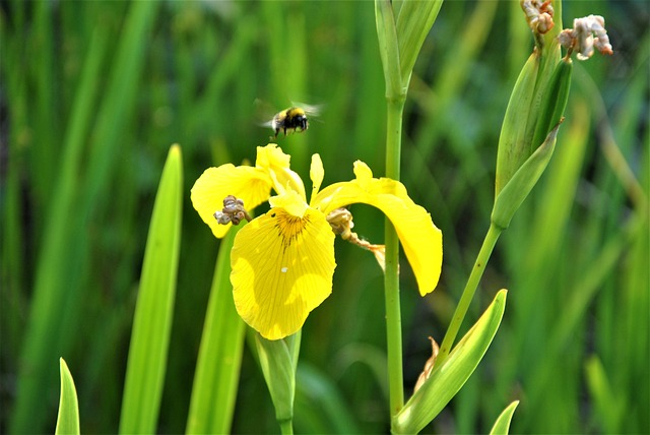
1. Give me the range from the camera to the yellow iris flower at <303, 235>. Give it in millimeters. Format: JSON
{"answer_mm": 436}
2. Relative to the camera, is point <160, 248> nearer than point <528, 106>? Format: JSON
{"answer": false}
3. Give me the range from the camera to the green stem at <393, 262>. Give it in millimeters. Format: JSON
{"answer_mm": 431}
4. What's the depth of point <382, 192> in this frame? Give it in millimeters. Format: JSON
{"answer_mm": 430}
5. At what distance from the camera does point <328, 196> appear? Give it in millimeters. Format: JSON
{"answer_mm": 458}
